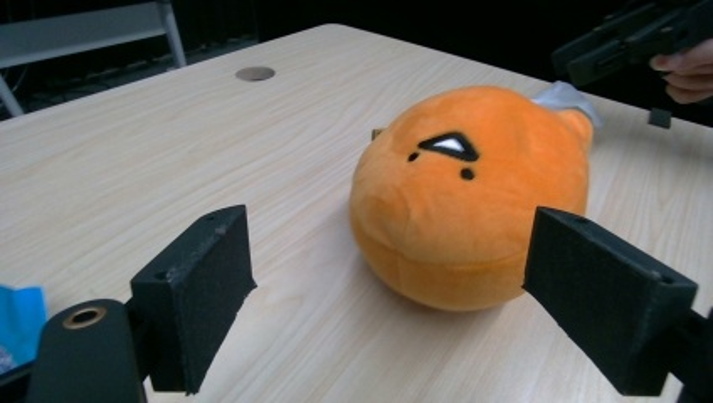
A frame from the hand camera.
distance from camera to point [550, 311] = 9.2 centimetres
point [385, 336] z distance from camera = 20.4 centimetres
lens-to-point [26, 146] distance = 32.5 centimetres
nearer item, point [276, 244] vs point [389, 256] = point [389, 256]
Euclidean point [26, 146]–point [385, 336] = 35.8 centimetres
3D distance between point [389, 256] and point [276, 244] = 10.2 centimetres
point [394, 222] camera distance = 16.8 centimetres
